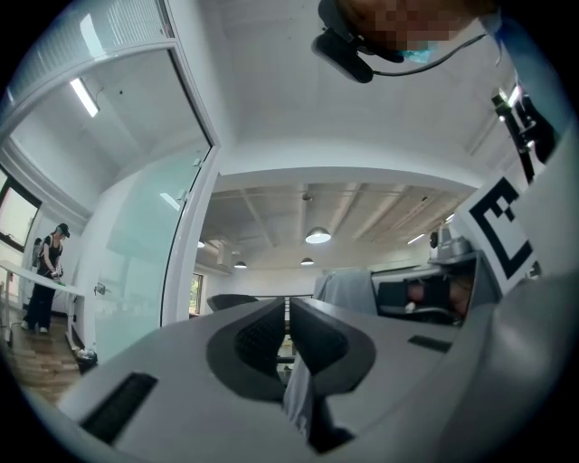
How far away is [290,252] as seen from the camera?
6.075m

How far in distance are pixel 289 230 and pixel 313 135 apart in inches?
156.73

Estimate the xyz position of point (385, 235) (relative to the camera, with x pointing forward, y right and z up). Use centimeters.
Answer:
(560.0, 450.2, -19.2)

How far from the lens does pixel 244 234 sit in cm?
513.0

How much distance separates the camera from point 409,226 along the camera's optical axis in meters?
4.942

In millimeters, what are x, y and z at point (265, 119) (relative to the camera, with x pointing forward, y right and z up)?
(1580, -332, 1564)

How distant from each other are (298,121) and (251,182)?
115.1cm

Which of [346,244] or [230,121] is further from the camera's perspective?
[346,244]

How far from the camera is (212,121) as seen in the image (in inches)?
33.68

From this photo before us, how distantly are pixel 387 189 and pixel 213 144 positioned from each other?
4.270 meters

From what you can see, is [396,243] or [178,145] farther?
[396,243]

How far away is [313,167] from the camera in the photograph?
42.22 inches

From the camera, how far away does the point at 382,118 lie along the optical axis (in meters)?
1.507

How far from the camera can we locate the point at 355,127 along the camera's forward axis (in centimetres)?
142.2

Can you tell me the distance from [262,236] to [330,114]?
15.018 ft

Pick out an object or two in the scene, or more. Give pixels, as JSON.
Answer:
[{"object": "fabric", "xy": [298, 398]}]

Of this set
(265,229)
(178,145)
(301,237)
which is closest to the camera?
(178,145)

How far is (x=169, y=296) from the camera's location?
531 millimetres
